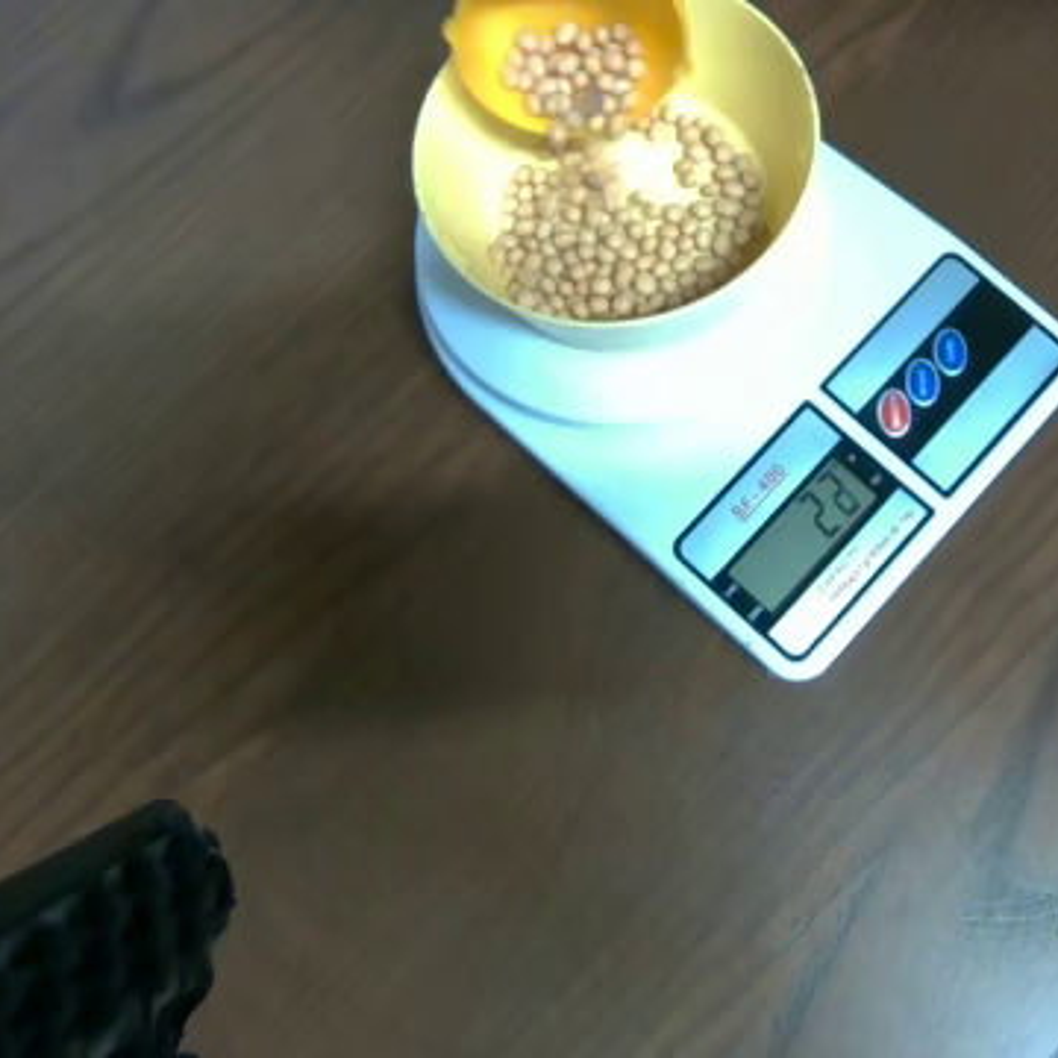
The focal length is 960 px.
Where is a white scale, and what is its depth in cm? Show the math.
Position in the image: (783, 445)
Edge pixels: (583, 494), (865, 175)
Size in pixels = √((865 − 583)² + (494 − 175)²) = 426 px
True size ≈ 15.0 cm
Distance from the camera = focal length × true size / size in pixels = 960 × 15.0 / 426 = 33.8 cm
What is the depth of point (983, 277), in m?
0.32
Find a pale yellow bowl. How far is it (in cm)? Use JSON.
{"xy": [750, 83], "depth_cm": 30.0}
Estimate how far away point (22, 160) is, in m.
0.40
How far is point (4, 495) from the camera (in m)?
0.36
